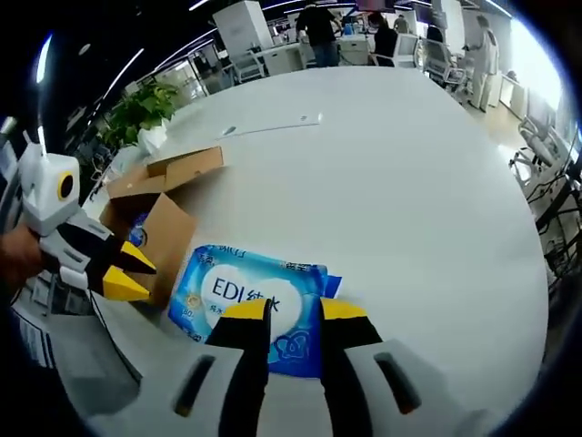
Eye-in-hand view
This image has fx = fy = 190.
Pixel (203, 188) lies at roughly 35.5 centimetres from the camera.
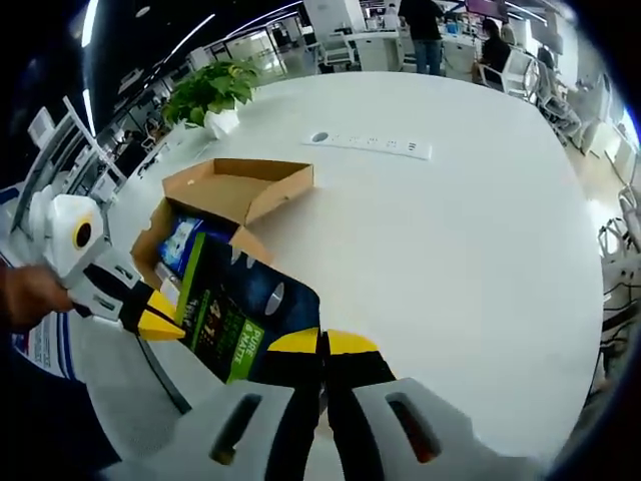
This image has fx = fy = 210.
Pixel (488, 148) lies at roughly 31.3 centimetres from the camera.
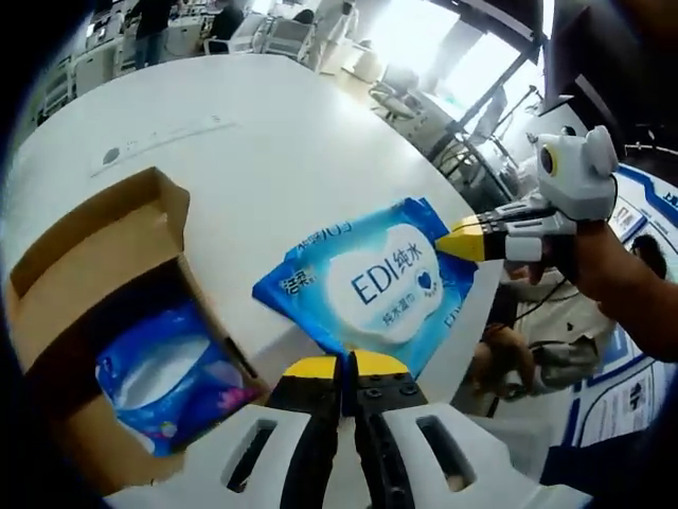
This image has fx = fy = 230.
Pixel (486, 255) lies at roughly 15.6 centimetres from the camera.
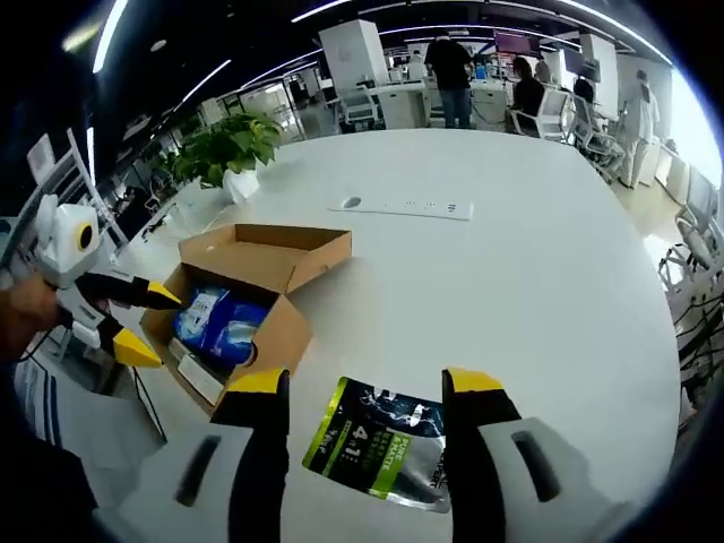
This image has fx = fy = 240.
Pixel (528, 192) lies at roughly 41.1 centimetres from the camera.
